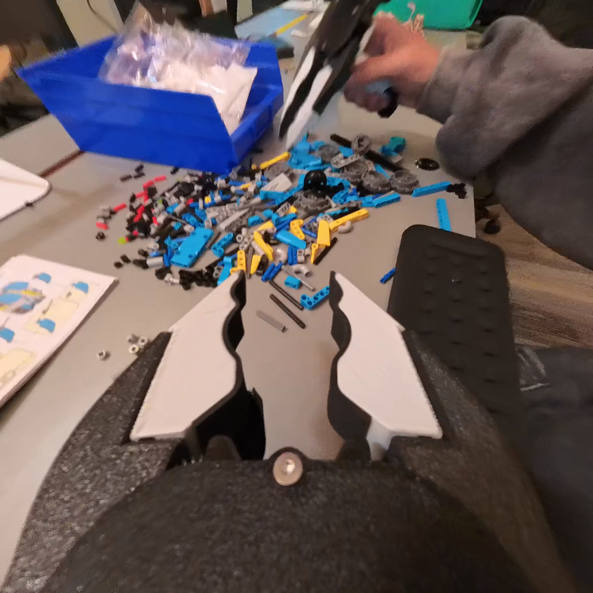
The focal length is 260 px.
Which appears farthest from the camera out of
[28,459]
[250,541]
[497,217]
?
[497,217]

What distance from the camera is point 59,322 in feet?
0.772

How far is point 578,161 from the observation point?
26.4 centimetres

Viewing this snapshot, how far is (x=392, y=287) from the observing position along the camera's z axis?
24.7 centimetres

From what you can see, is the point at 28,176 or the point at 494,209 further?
the point at 494,209

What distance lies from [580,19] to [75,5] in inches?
159.60

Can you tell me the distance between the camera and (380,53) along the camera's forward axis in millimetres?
313

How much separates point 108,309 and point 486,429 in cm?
29.1

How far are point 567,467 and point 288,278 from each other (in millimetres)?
243

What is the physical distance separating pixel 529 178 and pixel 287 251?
28.7cm

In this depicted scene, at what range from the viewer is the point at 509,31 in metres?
0.270

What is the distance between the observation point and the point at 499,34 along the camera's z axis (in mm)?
279

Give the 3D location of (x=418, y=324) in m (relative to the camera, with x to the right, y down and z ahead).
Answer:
(0.100, 0.022, 0.215)

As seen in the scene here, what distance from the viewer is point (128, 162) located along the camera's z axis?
0.401m

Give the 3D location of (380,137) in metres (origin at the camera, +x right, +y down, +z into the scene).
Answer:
(0.143, -0.270, 0.448)

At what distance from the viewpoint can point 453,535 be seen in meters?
0.043

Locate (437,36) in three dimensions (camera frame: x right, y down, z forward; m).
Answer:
(0.443, -0.820, 0.841)

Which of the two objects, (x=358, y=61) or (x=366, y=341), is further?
(x=358, y=61)

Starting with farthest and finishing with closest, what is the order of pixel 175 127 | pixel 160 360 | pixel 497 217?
pixel 497 217, pixel 175 127, pixel 160 360

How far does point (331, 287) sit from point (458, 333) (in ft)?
0.456

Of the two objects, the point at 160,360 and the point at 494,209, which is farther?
the point at 494,209

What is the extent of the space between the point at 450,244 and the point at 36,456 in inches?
15.09

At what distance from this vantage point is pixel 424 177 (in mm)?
377
